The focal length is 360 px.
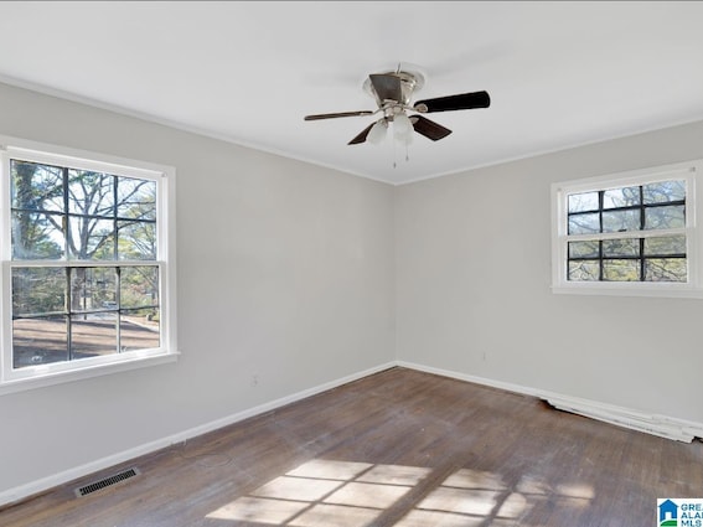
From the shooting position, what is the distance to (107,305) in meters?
2.54

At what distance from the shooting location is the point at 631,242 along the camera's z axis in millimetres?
3470

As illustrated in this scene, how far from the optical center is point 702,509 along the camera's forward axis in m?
2.19

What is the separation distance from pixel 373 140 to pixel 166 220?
1754mm

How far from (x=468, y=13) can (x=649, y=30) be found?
3.19 ft

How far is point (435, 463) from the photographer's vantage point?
2628 mm

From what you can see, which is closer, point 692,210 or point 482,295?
point 692,210

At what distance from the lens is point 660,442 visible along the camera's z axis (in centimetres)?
296

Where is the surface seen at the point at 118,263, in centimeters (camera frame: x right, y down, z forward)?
(-174, 0, 258)

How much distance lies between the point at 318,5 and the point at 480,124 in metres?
1.90

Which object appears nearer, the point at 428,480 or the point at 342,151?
the point at 428,480

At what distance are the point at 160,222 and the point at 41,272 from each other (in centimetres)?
85

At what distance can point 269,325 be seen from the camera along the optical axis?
140 inches

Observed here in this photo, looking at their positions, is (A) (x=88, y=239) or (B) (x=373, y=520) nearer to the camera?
(B) (x=373, y=520)

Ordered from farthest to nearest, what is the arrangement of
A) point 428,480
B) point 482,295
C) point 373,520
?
point 482,295
point 428,480
point 373,520

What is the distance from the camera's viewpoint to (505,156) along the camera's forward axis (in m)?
4.02

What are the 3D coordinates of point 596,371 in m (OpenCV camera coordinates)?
(2.37, 1.04, 3.58)

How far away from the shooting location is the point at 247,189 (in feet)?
11.0

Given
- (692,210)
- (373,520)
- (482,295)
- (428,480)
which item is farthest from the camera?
(482,295)

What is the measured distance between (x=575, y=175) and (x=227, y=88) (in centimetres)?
335

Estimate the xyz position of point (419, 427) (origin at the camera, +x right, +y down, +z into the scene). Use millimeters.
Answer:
(597, 1447, 3195)

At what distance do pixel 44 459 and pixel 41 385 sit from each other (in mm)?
482

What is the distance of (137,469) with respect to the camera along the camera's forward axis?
245cm
